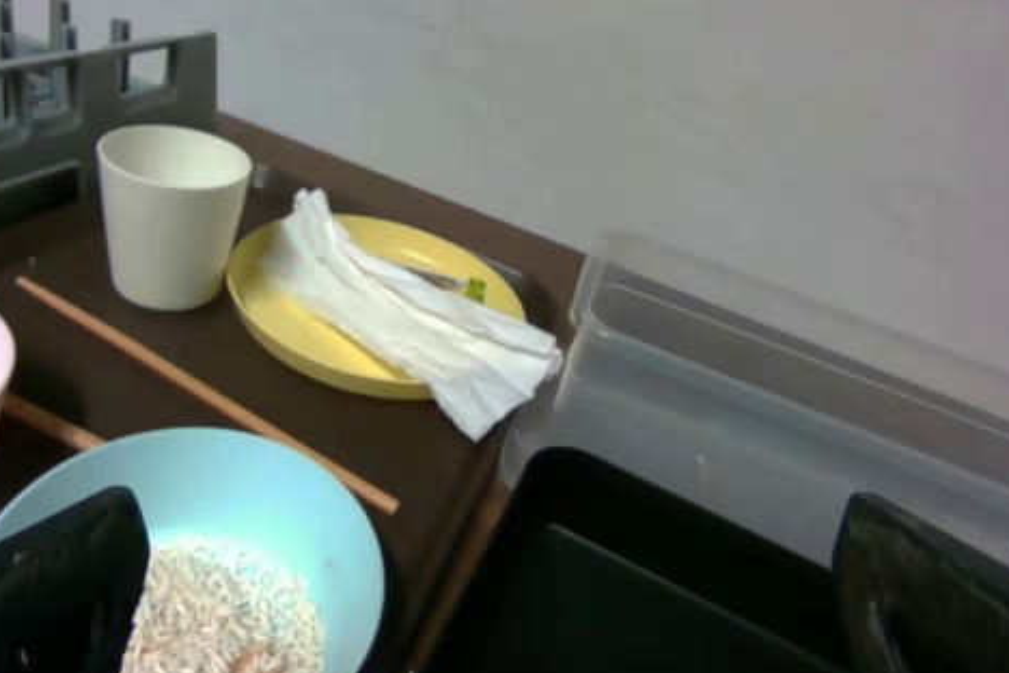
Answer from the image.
<question>Given the blue bowl and the wooden chopstick located at (106, 333), return the one farther from the camera. Tell me briefly.</question>
<answer>The wooden chopstick.</answer>
<question>What is the real-world size of the white cup at its longest? Tell me briefly.</question>
<answer>Probably 0.100 metres.</answer>
